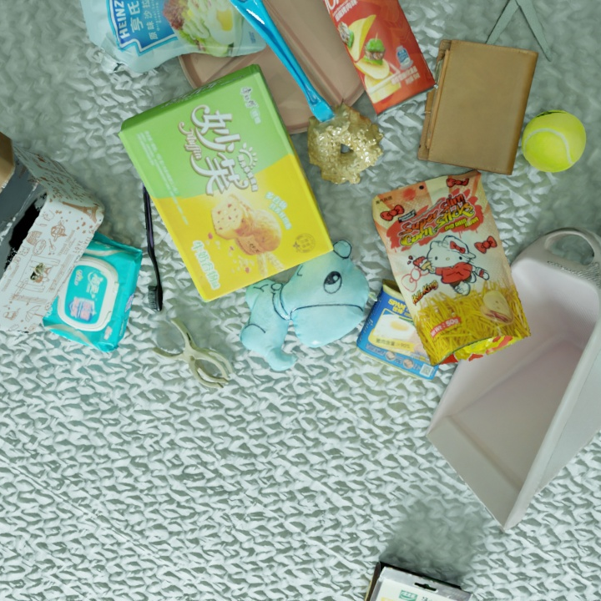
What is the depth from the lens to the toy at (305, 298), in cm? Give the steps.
Edge pixels: (241, 341), (365, 278)
Real span across the view ~ 16.0 cm
Span in the image = sqrt((365 - 241)**2 + (341 - 278)**2) = 139 px
Focal length ~ 770 px
Depth = focal length * real span / span in the image = 770 * 16.0 / 139 = 88.6 cm
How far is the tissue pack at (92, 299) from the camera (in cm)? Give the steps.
Edge pixels: (117, 241), (76, 342)
Real span across the view ~ 12.6 cm
Span in the image = sqrt((117 - 76)**2 + (342 - 241)**2) = 109 px
Depth = focal length * real span / span in the image = 770 * 12.6 / 109 = 89.0 cm
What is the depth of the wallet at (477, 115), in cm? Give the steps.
Edge pixels: (488, 44), (465, 167)
Real span across the view ~ 13.5 cm
Span in the image = sqrt((488 - 465)**2 + (167 - 44)**2) = 125 px
Depth = focal length * real span / span in the image = 770 * 13.5 / 125 = 83.2 cm
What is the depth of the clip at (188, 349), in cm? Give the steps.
Edge pixels: (156, 347), (216, 387)
Real span across the view ~ 8.6 cm
Span in the image = sqrt((216 - 156)**2 + (387 - 347)**2) = 72 px
Depth = focal length * real span / span in the image = 770 * 8.6 / 72 = 92.0 cm
